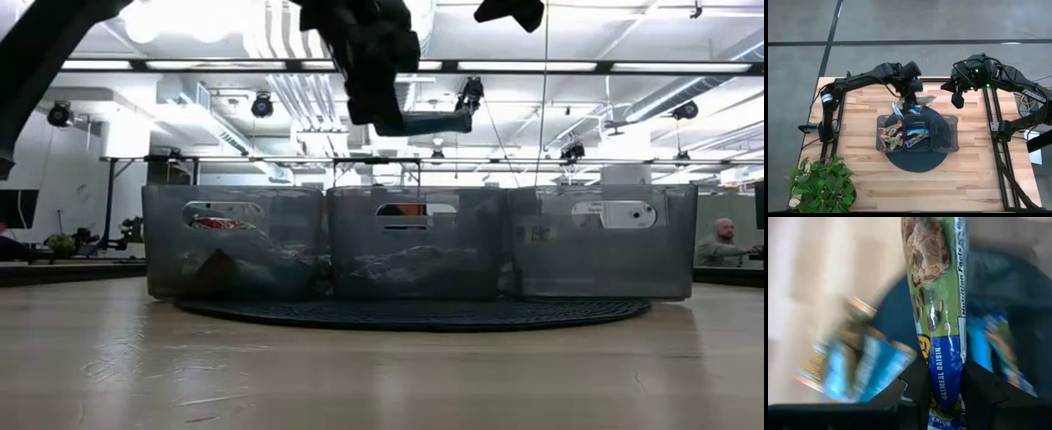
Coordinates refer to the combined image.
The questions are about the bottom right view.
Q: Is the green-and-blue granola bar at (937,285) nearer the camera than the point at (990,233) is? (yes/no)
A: yes
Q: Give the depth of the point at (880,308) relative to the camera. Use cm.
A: 30.4
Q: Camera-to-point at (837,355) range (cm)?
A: 26.4
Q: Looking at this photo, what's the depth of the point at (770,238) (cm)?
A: 30.8
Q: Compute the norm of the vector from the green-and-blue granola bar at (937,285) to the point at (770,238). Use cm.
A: 32.8
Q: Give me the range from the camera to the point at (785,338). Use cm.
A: 28.8
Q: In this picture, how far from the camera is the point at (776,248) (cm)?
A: 30.7
